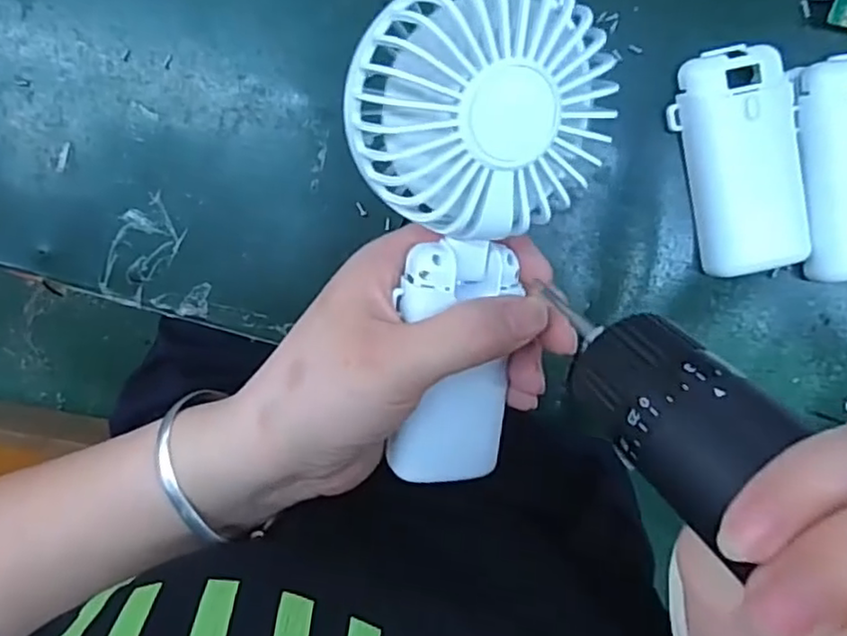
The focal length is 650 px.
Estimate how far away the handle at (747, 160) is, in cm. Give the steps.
Edge pixels: (720, 48), (765, 272)
True size ≈ 9.8 cm
Size in pixels = √((765 − 720)² + (272 − 48)²) = 228 px
Depth = focal length × true size / size in pixels = 650 × 9.8 / 228 = 27.9 cm
